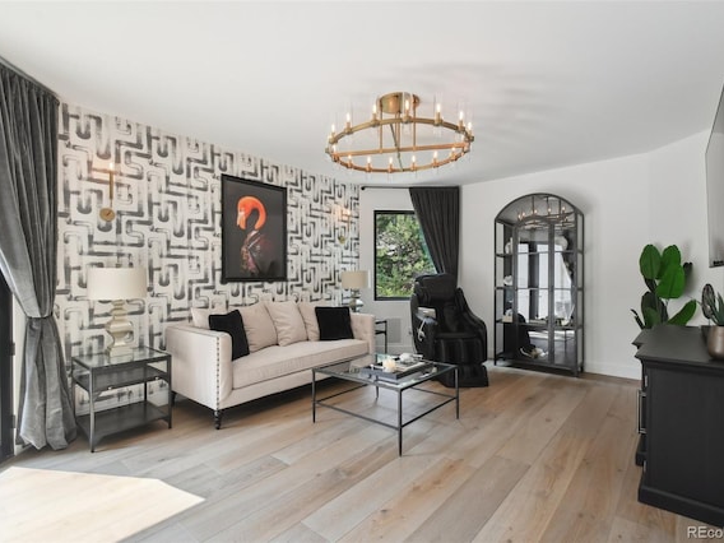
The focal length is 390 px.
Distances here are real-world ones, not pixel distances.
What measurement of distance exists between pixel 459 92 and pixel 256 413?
2890 mm

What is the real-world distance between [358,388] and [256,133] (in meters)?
2.58

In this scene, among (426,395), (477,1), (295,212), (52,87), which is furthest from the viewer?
(295,212)

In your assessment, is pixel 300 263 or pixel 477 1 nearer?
pixel 477 1

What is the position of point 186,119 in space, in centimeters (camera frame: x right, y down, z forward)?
(-141, -123, 318)

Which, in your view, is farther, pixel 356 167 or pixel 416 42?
pixel 356 167

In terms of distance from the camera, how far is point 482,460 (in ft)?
7.98

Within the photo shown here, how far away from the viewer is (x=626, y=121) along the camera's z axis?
3.23 metres

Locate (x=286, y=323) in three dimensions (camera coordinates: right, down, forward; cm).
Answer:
(-76, 52, 395)

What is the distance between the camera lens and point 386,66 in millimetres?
2350

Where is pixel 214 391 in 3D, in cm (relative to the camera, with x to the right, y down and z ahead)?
(-109, 90, 293)

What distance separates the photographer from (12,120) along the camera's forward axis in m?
2.39

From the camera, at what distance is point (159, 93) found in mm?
2727

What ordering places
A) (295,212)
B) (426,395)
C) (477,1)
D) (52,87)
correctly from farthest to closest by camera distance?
(295,212), (426,395), (52,87), (477,1)

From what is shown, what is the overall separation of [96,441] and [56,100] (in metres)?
2.36

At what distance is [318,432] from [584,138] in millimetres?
3447

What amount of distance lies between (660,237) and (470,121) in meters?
2.51

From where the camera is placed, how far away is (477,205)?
5.39m

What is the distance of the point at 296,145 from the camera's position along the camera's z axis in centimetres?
383

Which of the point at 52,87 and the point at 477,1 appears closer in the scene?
the point at 477,1

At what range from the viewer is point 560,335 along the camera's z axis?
4.47m

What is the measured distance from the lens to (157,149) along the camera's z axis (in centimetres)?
340

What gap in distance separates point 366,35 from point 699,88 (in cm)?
232
